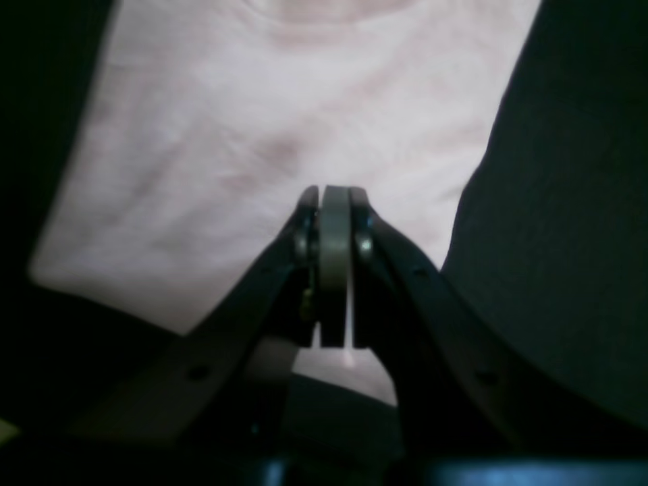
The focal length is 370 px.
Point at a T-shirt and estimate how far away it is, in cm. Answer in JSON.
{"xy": [286, 101], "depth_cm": 19.7}
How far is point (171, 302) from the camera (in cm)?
19.4
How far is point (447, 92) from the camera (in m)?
0.19
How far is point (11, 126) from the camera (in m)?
0.21
